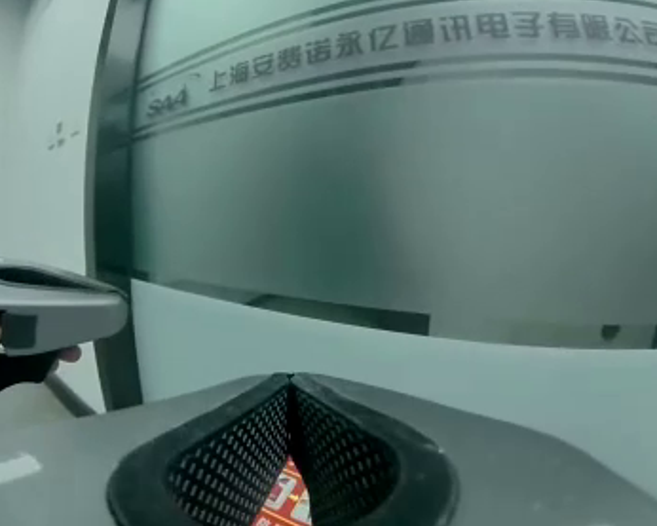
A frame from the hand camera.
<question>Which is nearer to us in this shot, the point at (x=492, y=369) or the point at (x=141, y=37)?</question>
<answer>The point at (x=492, y=369).</answer>
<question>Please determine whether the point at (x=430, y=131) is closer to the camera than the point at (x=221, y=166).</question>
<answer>Yes.</answer>
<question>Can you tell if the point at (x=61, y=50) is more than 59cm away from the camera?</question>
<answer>Yes.</answer>
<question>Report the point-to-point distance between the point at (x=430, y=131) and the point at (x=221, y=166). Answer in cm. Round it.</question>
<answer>43cm.</answer>
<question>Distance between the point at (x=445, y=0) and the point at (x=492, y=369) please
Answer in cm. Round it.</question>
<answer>62cm.</answer>
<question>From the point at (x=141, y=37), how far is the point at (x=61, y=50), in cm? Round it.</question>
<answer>69cm.</answer>
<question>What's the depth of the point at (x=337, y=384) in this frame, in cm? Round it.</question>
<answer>10cm.</answer>
